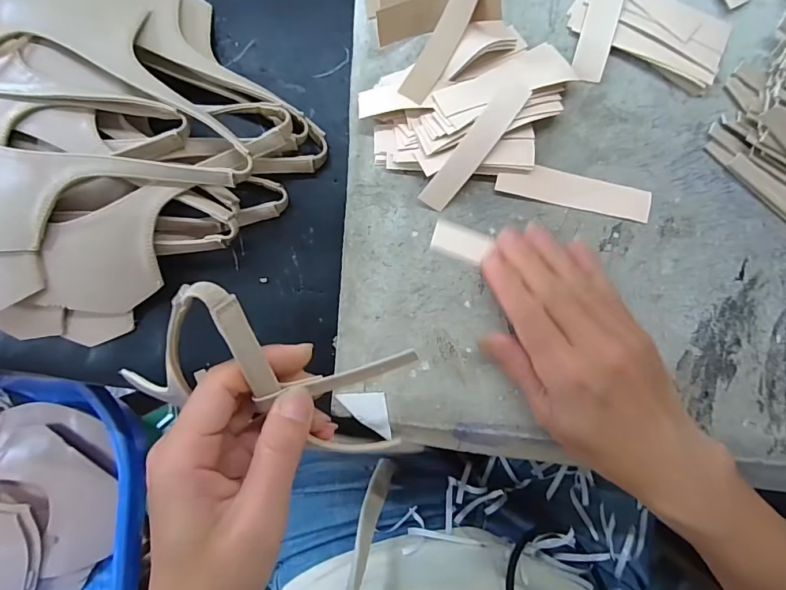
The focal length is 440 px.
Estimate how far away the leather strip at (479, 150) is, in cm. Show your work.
Opposite edges: (522, 83), (429, 207)
True span ≈ 9.0 cm
Apparent span = √((522 − 429)² + (207 − 83)²) = 155 px
Distance from the camera = focal length × true span / apparent span = 440 × 9.0 / 155 = 25.5 cm
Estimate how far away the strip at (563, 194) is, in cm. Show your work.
Opposite edges: (497, 174), (650, 211)
True span ≈ 9.3 cm
Apparent span = √((650 − 497)² + (211 − 174)²) = 157 px
Distance from the camera = focal length × true span / apparent span = 440 × 9.3 / 157 = 26.1 cm
